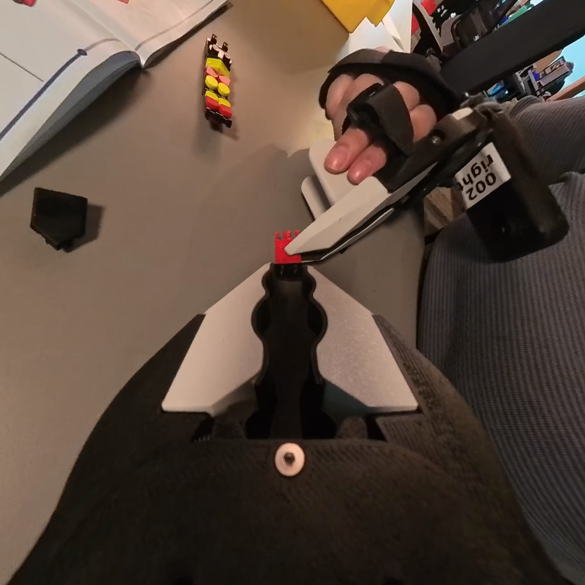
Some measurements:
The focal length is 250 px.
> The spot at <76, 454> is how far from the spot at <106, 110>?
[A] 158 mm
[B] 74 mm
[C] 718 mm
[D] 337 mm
A
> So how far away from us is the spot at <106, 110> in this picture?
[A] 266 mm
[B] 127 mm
B
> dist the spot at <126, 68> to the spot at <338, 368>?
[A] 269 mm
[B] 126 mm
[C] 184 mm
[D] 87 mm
C
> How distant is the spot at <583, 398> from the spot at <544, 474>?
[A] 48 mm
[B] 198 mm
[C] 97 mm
A
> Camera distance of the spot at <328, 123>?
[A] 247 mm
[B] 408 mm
A
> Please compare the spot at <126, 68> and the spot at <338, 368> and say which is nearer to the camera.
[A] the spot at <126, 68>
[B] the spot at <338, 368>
B
